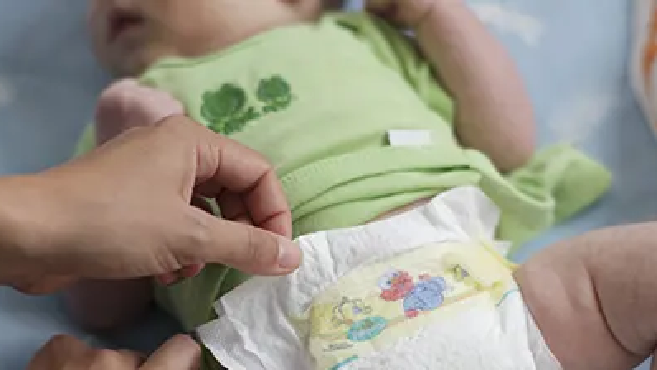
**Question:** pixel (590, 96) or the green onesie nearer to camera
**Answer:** the green onesie

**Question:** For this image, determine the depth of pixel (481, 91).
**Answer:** 753 millimeters

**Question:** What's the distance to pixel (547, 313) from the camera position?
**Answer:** 654 millimeters

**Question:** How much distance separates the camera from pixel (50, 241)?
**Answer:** 578 millimeters

